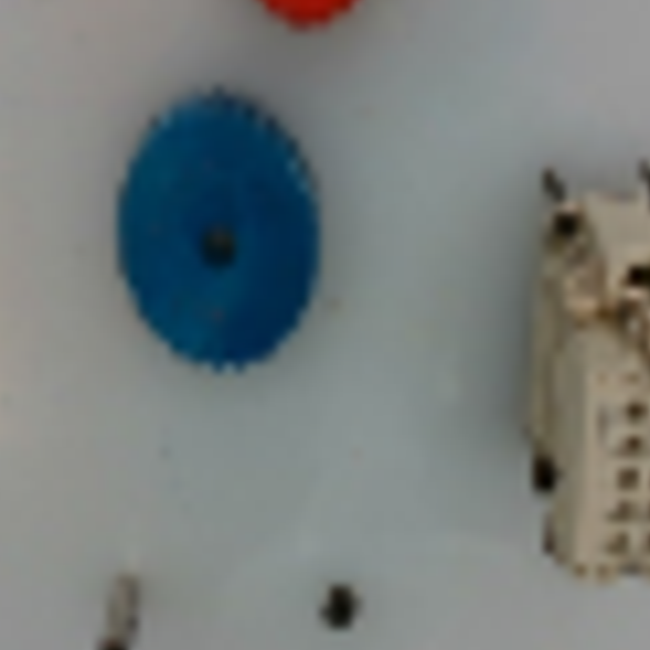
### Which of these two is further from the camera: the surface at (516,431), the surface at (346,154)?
The surface at (516,431)

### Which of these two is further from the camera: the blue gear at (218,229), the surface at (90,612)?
The surface at (90,612)

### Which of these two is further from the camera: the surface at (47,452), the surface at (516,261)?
The surface at (47,452)

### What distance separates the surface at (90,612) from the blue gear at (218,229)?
Approximately 23.4 cm

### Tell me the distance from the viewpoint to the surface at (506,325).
Approximately 34.4 cm

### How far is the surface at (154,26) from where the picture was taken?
Approximately 31.4 cm

